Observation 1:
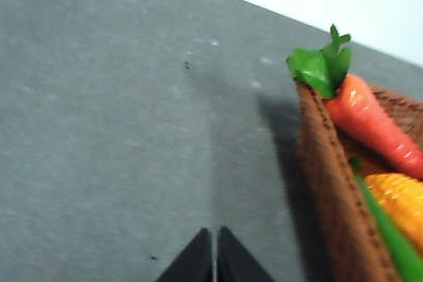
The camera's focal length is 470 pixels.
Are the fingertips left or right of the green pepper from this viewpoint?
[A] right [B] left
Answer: [B]
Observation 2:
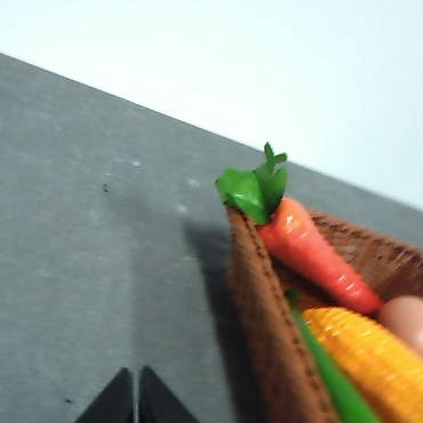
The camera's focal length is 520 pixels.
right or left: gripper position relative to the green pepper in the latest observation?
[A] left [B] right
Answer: [A]
